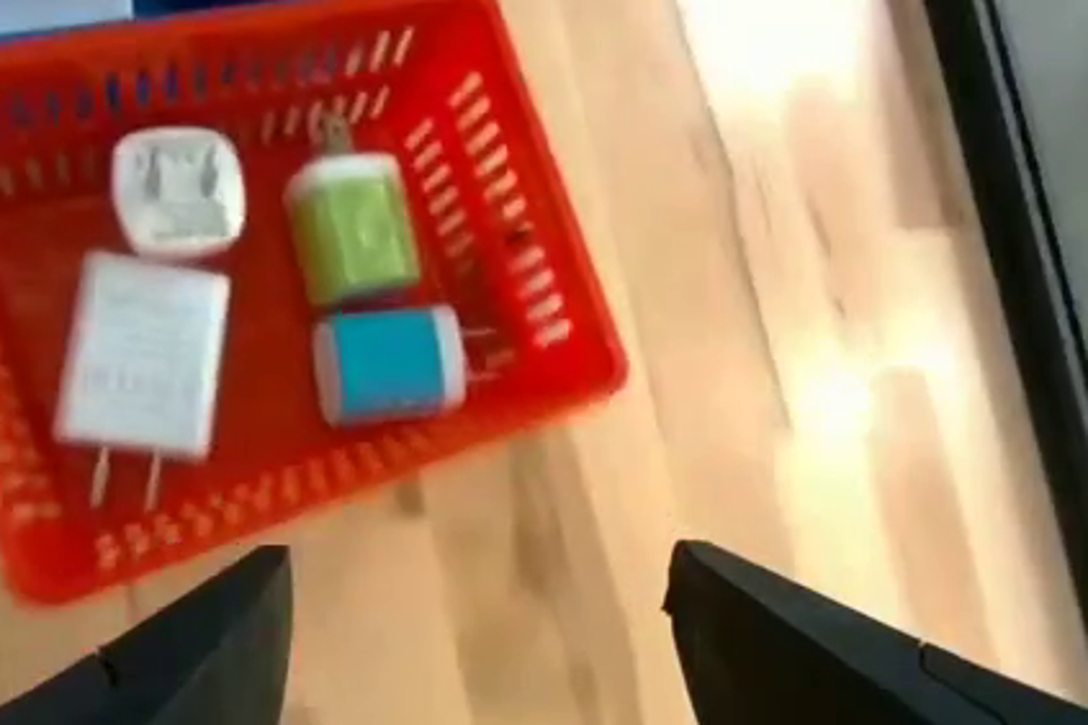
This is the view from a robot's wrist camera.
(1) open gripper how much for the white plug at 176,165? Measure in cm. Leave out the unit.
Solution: 3
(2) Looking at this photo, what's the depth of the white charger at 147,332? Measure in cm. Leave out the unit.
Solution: 21
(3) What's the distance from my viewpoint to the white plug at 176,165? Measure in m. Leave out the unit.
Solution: 0.20
